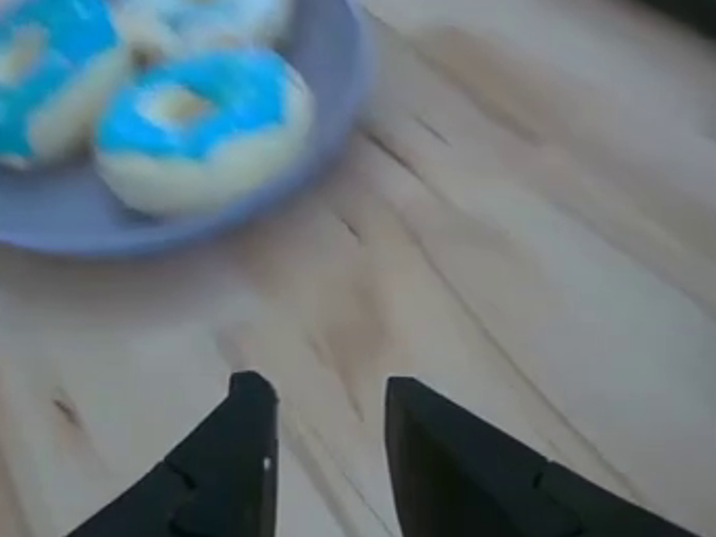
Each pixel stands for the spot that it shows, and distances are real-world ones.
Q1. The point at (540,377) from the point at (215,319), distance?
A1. 104 mm

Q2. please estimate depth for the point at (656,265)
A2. 235 mm

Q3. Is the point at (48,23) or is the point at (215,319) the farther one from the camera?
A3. The point at (48,23)

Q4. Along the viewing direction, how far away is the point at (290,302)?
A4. 229 mm

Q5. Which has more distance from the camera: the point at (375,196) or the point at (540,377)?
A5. The point at (375,196)

